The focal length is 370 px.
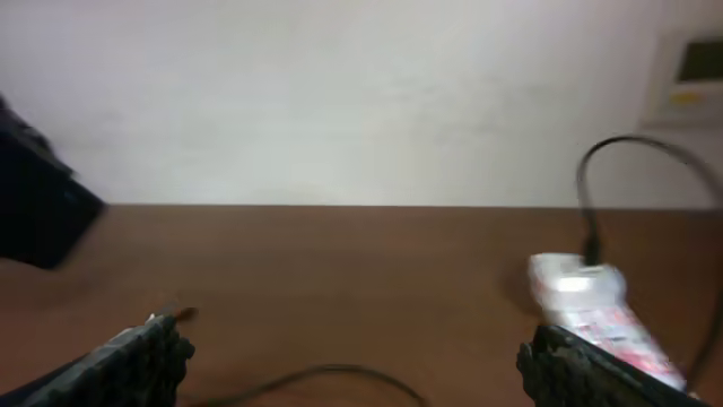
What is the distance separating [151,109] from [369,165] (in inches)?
15.34

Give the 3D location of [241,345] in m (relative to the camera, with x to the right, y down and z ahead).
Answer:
(-0.113, 0.139, 0.354)

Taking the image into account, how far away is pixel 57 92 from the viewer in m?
0.639

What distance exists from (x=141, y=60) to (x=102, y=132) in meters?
0.166

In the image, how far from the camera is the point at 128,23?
576mm

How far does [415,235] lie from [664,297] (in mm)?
291

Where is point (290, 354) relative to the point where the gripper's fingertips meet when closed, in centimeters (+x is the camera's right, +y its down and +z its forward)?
(-6.3, 10.7, 24.6)

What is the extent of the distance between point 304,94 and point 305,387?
0.433 meters

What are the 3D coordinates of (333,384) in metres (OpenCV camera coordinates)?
(-0.021, 0.154, 0.309)

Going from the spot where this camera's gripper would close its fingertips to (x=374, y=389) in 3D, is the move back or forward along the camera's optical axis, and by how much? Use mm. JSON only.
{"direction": "forward", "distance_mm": 207}

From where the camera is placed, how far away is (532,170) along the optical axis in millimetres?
592

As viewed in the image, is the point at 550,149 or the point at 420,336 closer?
the point at 420,336

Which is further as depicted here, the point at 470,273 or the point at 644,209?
the point at 644,209

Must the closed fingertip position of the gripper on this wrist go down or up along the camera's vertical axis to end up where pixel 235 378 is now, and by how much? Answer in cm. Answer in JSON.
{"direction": "down", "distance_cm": 11.9}

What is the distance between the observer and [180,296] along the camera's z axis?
0.429 m

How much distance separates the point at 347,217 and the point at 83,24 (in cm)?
52.8

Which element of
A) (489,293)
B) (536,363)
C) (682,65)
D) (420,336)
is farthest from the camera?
(682,65)

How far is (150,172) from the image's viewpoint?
0.682 m

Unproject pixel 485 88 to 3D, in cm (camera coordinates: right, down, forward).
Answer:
(19.1, -17.1, 55.0)

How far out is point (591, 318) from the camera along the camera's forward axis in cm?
32.5

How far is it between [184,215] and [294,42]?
0.347 meters

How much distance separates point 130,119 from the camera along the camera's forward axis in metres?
0.643

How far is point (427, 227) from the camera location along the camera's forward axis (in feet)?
1.827

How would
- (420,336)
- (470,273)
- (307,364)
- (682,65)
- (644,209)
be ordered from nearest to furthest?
1. (307,364)
2. (420,336)
3. (470,273)
4. (682,65)
5. (644,209)

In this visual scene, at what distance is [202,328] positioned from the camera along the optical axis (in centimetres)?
37.8

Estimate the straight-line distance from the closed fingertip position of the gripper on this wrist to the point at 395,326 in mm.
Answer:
291

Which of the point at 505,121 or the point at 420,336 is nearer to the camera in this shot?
the point at 420,336
